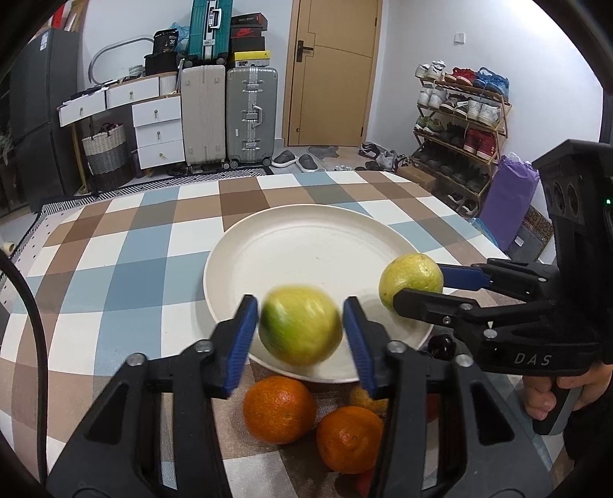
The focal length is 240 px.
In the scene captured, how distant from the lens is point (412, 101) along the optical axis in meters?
1.917

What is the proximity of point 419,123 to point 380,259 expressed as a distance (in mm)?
1874

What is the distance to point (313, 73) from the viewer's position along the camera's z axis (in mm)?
2025

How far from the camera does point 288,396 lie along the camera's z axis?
98 mm

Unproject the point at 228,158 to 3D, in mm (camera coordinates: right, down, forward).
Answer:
(-561, -642, 1717)

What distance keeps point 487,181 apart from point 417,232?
1388 mm

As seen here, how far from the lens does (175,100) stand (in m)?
1.263

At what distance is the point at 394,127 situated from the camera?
7.598 feet

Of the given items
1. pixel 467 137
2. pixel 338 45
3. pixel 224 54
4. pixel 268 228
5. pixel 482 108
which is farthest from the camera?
pixel 338 45

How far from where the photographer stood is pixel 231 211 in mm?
297

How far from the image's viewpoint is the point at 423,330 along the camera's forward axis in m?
0.150

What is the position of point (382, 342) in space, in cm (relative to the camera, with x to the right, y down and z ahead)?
(3.2, 4.0, 8.2)

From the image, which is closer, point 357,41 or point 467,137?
point 467,137

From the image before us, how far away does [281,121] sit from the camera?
2.253 m

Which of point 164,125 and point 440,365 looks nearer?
point 440,365

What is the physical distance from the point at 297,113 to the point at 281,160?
33.14 inches

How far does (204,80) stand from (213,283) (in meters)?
1.678

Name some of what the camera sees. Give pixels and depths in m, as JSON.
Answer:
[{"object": "cream plate", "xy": [307, 245], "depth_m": 0.244}]
